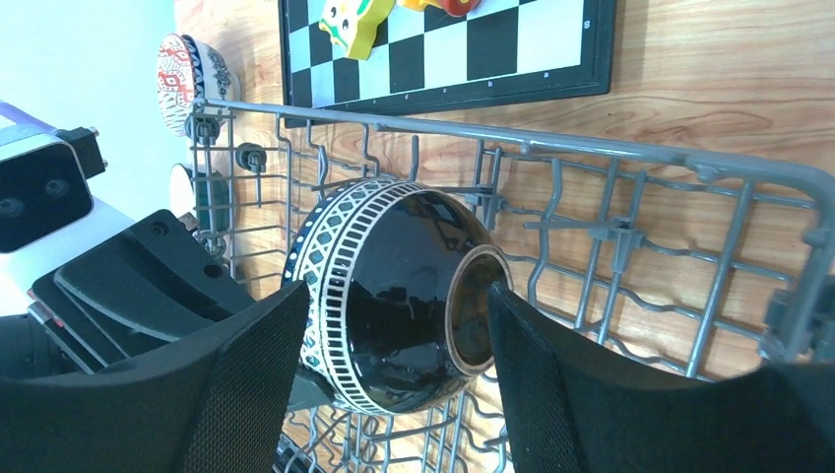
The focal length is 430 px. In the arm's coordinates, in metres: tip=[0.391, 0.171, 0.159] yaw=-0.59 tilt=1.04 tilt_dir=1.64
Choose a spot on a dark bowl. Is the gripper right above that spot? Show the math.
Dark bowl: pixel (398, 261)
Spot straight below the gripper: (411, 286)
Error right in the image ≈ -0.006 m
Error up in the image ≈ 0.008 m
Image right, in the arm's axes = (cos(yaw), sin(yaw)) = (cos(-0.59), sin(-0.59)) = (0.831, -0.556)
Image up, in the arm's axes = (-sin(yaw), cos(yaw)) = (0.556, 0.831)
Move = error right · image right + error up · image up = -0.006 · (0.831, -0.556) + 0.008 · (0.556, 0.831) = (-0.001, 0.010) m
New position = tip + move = (0.391, 0.171) + (-0.001, 0.010) = (0.390, 0.181) m
Distance to move = √((-0.001)² + 0.010²) = 0.010 m
Lined up (within 0.02 m)? 0.010 < 0.02, so yes
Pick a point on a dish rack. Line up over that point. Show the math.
Dish rack: pixel (447, 439)
Spot straight below the gripper: (411, 286)
Error right in the image ≈ -0.100 m, after correcting for the viewing angle (in raw pixels, the point is right of the landing spot)
Error up in the image ≈ -0.165 m
Image right, in the arm's axes = (cos(yaw), sin(yaw)) = (cos(-0.59), sin(-0.59)) = (0.831, -0.556)
Image up, in the arm's axes = (-sin(yaw), cos(yaw)) = (0.556, 0.831)
Move = error right · image right + error up · image up = -0.100 · (0.831, -0.556) + (-0.165) · (0.556, 0.831) = (-0.175, -0.082) m
New position = tip + move = (0.391, 0.171) + (-0.175, -0.082) = (0.216, 0.089) m
Distance to move = √((-0.175)² + (-0.082)²) = 0.193 m
Lined up before moving (within 0.02 m)? 0.193 ≥ 0.02, so no
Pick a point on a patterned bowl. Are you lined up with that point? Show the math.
Patterned bowl: pixel (195, 76)
Spot straight below the gripper: (411, 286)
Error right in the image ≈ -0.408 m
Error up in the image ≈ 0.156 m
Image right, in the arm's axes = (cos(yaw), sin(yaw)) = (cos(-0.59), sin(-0.59)) = (0.831, -0.556)
Image up, in the arm's axes = (-sin(yaw), cos(yaw)) = (0.556, 0.831)
Move = error right · image right + error up · image up = -0.408 · (0.831, -0.556) + 0.156 · (0.556, 0.831) = (-0.252, 0.356) m
New position = tip + move = (0.391, 0.171) + (-0.252, 0.356) = (0.139, 0.527) m
Distance to move = √((-0.252)² + 0.356²) = 0.436 m
Lined up (within 0.02 m)? 0.436 ≥ 0.02, so no
